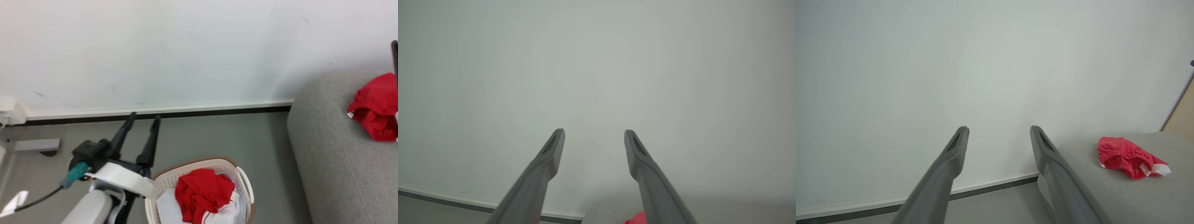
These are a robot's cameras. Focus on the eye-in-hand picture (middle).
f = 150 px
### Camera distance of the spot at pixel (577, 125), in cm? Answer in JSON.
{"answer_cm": 50.3}

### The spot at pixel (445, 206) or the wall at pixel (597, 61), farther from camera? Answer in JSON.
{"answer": "spot at pixel (445, 206)"}

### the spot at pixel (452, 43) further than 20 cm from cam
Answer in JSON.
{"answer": true}

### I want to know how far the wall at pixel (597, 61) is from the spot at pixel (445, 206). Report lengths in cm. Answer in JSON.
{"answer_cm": 89.9}

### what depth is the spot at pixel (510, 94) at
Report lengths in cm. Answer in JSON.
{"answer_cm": 46.7}

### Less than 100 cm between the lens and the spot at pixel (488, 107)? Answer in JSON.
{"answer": true}

